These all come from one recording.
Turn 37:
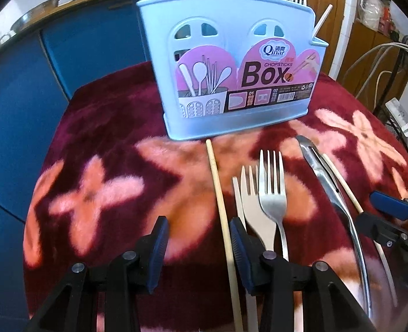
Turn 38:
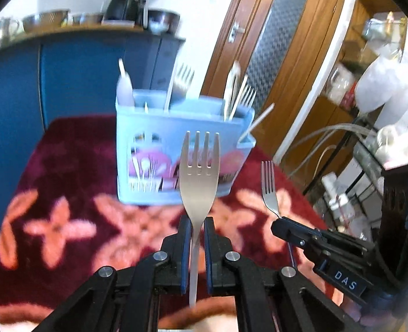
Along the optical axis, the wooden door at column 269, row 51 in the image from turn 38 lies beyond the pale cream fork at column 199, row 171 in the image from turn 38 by 1053 millimeters.
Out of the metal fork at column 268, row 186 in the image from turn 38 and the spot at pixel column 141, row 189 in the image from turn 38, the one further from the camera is the spot at pixel column 141, row 189 in the image from turn 38.
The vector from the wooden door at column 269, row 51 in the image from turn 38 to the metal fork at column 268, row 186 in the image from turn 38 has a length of 1460 millimeters.
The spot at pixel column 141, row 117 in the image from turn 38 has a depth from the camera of 164 millimeters.
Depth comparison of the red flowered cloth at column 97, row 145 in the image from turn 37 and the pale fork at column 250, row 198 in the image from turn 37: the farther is the red flowered cloth.
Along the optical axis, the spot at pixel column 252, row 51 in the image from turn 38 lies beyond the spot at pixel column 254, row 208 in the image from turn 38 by 910 millimeters.
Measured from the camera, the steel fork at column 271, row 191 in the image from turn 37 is 132 millimeters away.
